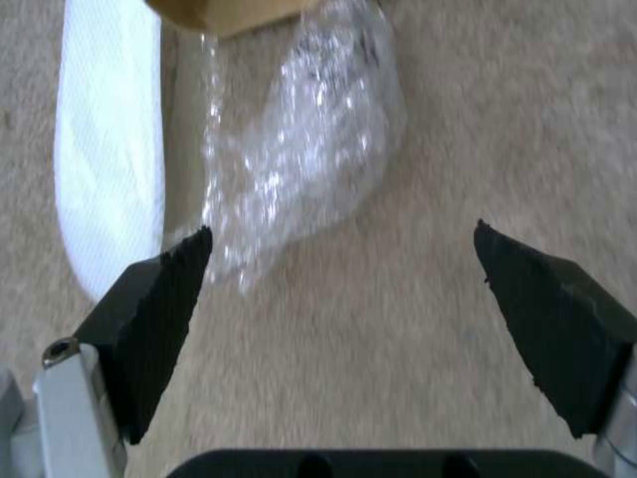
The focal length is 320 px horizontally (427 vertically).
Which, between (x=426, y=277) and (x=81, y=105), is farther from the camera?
(x=81, y=105)

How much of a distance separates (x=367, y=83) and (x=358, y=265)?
73 millimetres

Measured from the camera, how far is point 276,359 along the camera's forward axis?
19.8cm

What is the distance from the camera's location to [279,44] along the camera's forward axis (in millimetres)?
184

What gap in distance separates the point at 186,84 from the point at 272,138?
0.224 ft

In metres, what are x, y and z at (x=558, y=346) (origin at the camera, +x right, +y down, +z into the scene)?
(0.062, 0.021, 0.084)

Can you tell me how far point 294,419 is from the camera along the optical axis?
196 millimetres

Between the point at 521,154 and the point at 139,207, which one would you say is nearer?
the point at 521,154

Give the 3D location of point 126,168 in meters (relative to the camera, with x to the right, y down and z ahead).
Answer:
(-0.126, -0.034, 0.210)

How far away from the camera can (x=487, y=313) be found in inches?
6.50

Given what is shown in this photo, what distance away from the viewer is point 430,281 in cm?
17.2

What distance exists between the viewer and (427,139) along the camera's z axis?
0.172 m

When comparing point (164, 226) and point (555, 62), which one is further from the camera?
point (164, 226)

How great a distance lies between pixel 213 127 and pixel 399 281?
0.433 ft

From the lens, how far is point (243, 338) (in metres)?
0.204

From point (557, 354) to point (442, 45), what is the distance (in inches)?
5.11

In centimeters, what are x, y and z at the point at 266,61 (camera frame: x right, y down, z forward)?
(-3.1, -7.6, 18.7)

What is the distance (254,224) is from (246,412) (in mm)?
91

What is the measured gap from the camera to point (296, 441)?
0.641ft

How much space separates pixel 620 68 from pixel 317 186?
145 mm

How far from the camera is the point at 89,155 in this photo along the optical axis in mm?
220
